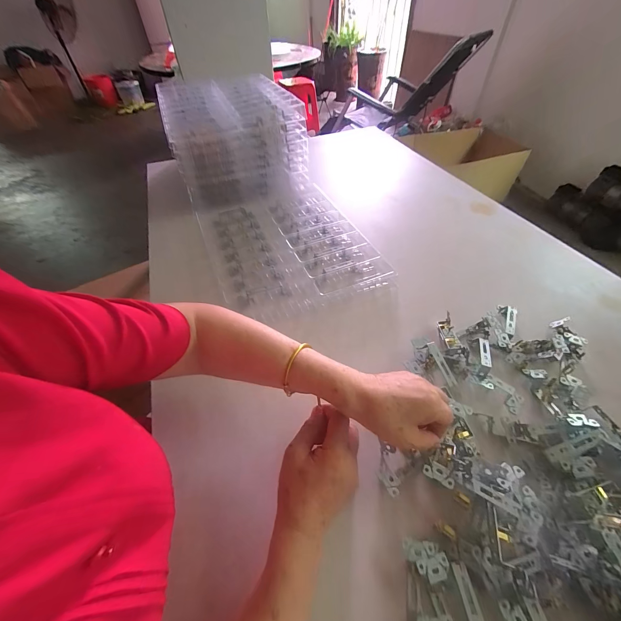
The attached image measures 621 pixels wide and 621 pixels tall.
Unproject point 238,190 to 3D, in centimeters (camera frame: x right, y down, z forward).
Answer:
(-19.7, -32.6, 78.5)

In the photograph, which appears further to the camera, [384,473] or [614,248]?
[614,248]

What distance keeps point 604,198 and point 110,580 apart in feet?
9.096

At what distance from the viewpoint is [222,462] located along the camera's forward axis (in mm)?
371

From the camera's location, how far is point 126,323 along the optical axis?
277 millimetres

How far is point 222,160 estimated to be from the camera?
0.726 metres

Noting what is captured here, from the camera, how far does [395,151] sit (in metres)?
1.048

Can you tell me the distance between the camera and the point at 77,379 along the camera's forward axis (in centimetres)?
24.1

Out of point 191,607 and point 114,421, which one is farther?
point 191,607

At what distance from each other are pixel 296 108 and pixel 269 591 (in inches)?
35.49

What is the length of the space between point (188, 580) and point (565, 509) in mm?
416

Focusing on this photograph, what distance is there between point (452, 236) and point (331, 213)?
0.325 m

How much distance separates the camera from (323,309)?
544mm

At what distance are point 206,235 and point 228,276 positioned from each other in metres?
0.170

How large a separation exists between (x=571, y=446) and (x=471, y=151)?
253.1cm

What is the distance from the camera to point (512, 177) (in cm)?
208.2

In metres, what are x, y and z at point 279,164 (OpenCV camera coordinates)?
(-0.087, -0.413, 0.814)

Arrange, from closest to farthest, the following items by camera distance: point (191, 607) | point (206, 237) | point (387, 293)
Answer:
point (191, 607), point (387, 293), point (206, 237)

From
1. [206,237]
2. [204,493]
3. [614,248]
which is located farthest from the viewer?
[614,248]

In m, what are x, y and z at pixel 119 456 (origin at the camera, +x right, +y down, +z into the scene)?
(-0.156, 0.119, 0.235)

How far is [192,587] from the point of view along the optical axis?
0.971 feet

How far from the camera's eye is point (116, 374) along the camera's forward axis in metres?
0.277

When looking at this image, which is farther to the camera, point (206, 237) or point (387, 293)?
point (206, 237)
